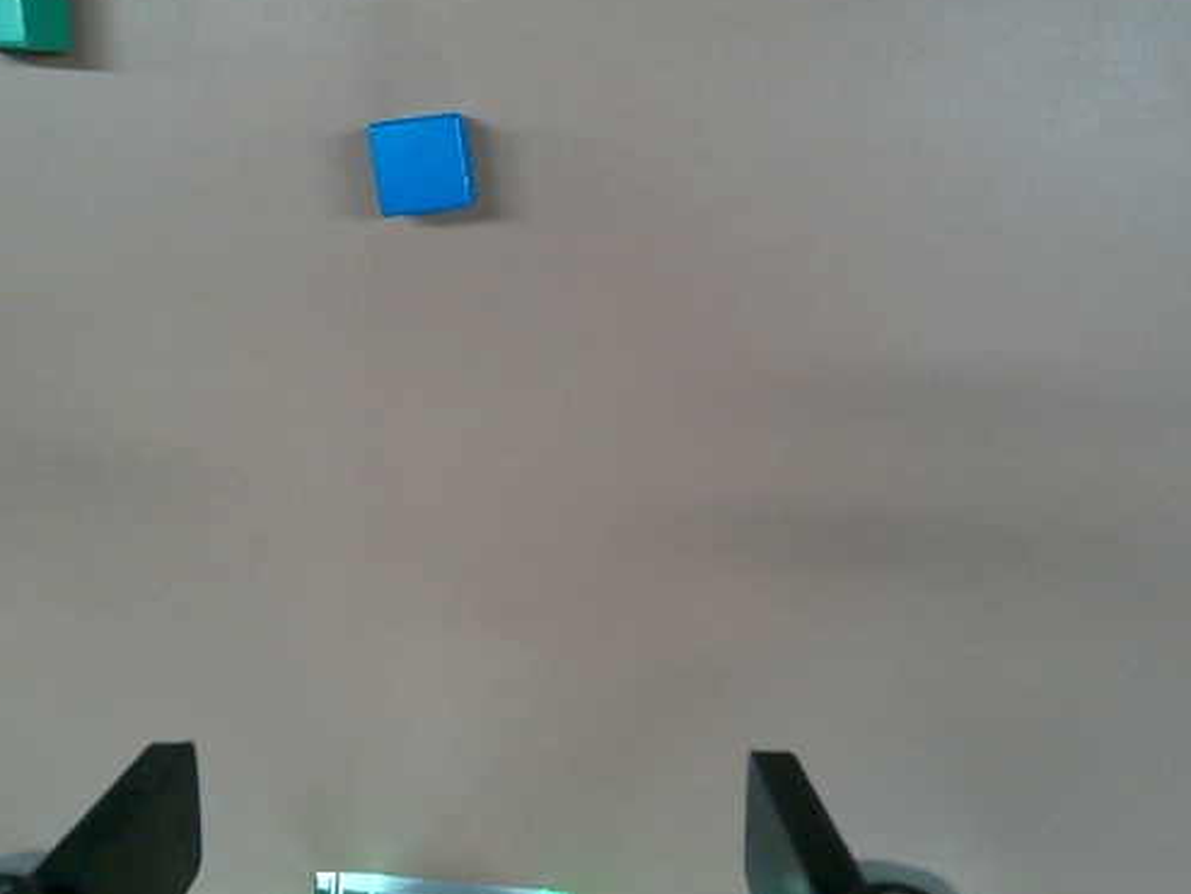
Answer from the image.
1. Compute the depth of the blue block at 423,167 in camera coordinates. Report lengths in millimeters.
about 499 mm
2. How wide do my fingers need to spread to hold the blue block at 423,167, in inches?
about 2.0 in
